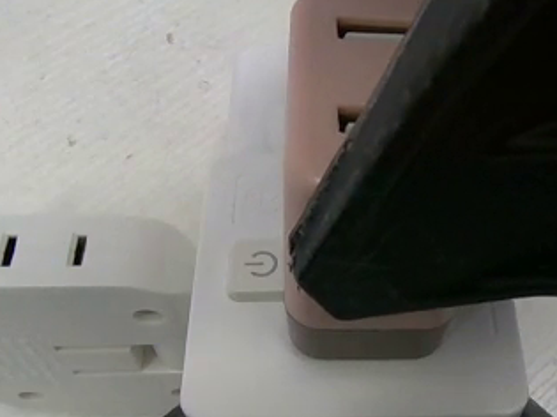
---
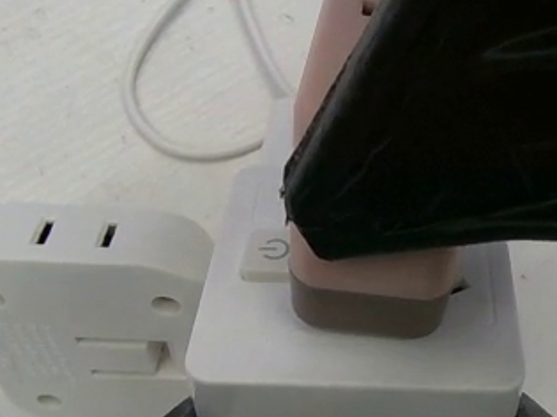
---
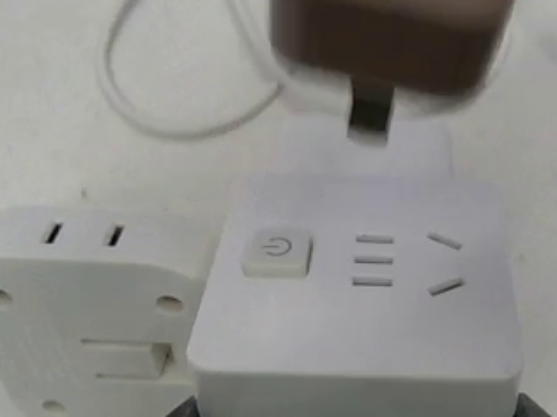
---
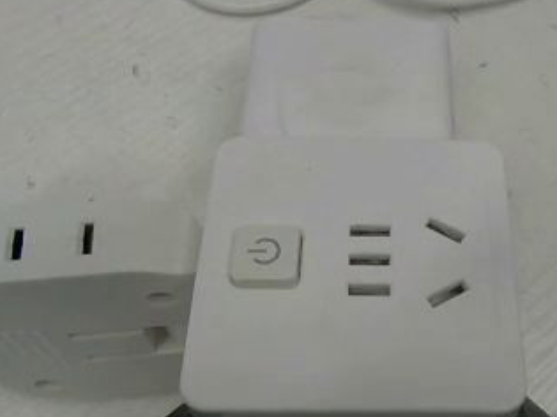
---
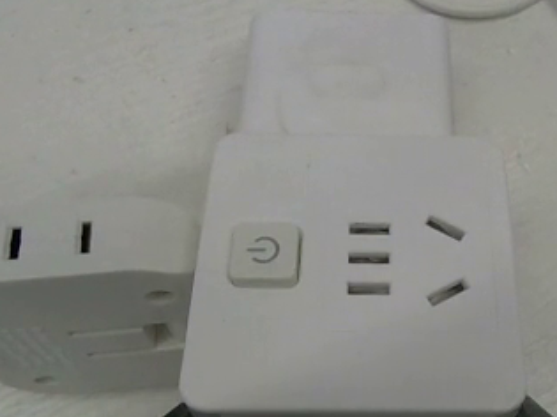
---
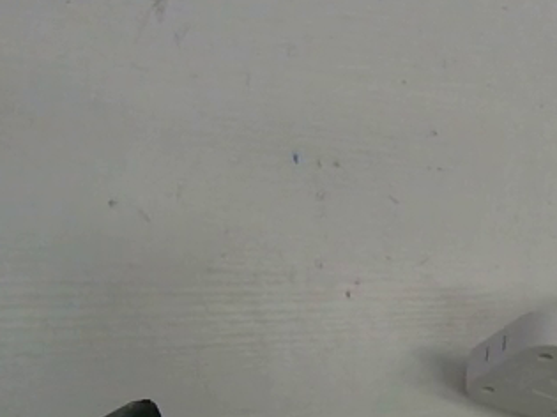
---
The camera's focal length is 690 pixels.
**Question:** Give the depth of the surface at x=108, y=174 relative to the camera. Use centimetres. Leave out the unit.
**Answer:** 28.9

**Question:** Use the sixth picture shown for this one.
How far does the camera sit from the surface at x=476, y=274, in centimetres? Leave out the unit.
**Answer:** 31.0

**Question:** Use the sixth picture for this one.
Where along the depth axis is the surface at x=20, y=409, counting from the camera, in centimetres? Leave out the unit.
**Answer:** 26.0

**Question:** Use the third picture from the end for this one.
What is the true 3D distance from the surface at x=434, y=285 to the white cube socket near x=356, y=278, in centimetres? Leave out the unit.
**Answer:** 1.4

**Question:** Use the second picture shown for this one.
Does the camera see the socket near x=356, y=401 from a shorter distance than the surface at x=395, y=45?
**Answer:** no

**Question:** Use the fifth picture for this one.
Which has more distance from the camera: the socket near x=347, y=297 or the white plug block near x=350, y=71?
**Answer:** white plug block

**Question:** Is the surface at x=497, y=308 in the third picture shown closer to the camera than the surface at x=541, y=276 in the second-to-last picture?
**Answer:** yes

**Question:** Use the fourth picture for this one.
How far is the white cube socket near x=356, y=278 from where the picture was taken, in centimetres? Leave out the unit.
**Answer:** 12.3

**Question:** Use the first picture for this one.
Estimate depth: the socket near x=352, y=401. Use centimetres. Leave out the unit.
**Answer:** 11.0

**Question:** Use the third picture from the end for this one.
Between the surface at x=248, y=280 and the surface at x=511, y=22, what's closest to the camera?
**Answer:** surface at x=248, y=280

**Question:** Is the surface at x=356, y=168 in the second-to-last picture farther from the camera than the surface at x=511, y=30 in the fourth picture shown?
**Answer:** no

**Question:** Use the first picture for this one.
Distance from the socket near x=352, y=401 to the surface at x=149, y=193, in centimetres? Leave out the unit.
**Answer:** 11.6

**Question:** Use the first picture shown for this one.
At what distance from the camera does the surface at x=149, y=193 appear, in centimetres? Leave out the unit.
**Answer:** 21.0

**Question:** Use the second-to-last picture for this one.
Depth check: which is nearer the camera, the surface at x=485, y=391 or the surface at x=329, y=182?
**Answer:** surface at x=485, y=391

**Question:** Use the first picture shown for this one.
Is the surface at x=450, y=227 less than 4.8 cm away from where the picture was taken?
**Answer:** no

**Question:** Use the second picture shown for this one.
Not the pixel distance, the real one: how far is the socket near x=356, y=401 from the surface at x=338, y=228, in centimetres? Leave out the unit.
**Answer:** 3.7

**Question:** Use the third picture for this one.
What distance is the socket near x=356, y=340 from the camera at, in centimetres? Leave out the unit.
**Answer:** 11.3

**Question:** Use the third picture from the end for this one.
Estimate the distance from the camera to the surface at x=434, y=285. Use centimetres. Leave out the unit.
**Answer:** 12.1

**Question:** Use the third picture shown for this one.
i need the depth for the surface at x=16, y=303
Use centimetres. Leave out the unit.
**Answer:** 15.1

